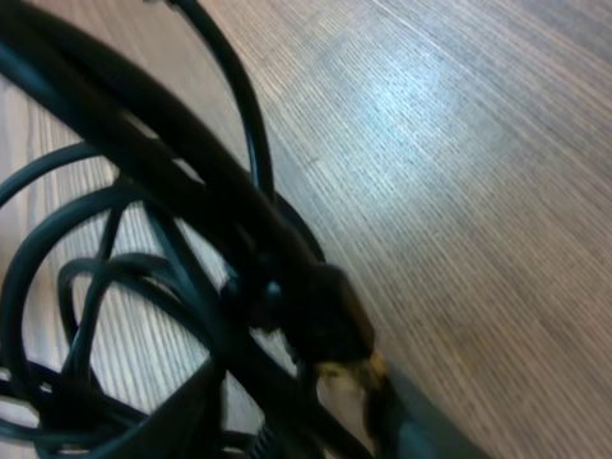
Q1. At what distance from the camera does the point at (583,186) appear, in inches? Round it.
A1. 7 in.

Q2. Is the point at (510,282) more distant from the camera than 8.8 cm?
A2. Yes.

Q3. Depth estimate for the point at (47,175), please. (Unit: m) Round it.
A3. 0.40 m.

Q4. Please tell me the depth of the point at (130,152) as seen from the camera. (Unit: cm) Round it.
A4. 7 cm.

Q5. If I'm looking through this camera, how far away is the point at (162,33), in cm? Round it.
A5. 38 cm.

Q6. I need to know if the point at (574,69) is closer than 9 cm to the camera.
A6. No.

